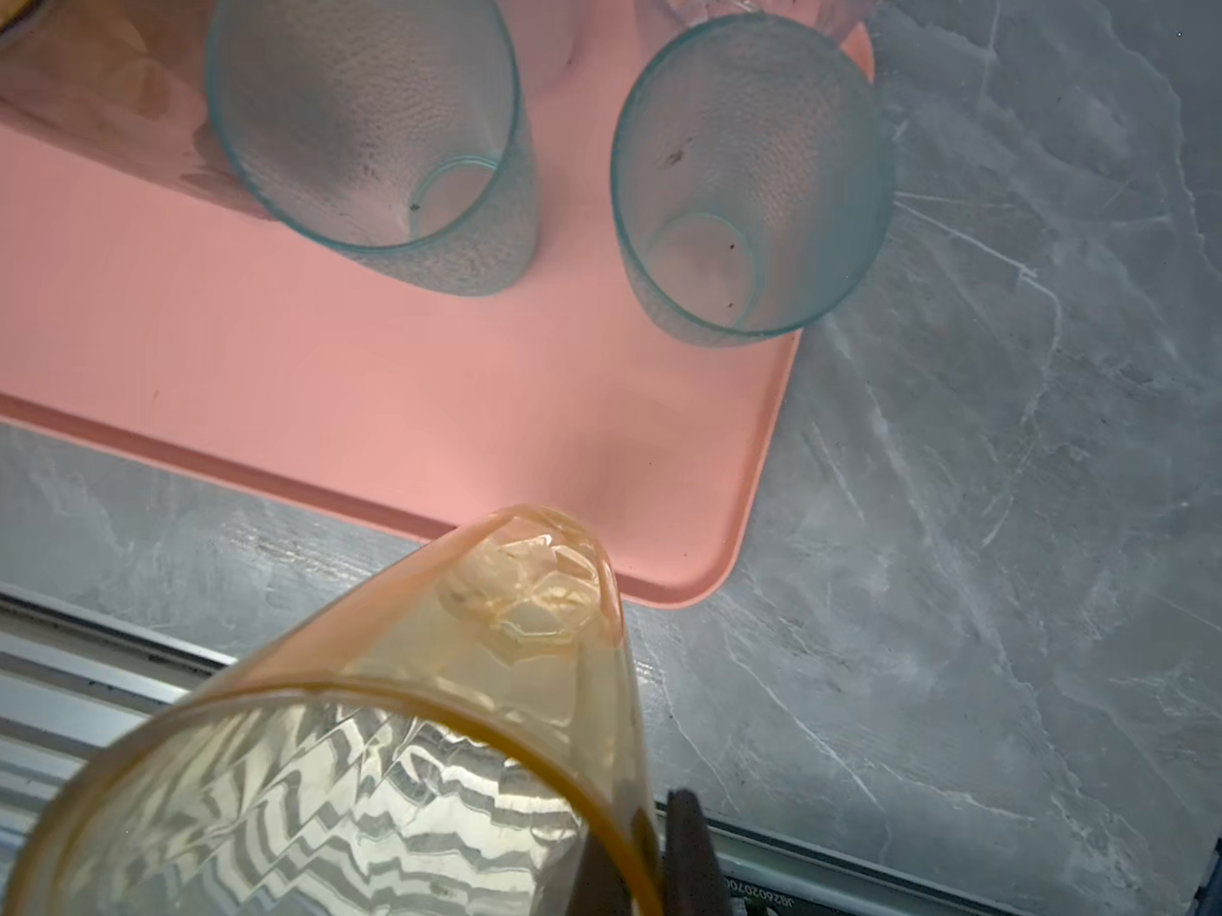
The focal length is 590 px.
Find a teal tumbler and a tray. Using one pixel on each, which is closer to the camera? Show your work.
Teal tumbler: pixel (336, 74), depth ≈ 15.3 cm
Tray: pixel (92, 310), depth ≈ 25.9 cm
Depths: 15.3 < 25.9
Answer: teal tumbler
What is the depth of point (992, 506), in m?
0.300
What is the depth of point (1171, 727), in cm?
31.9
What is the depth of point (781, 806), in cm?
30.9
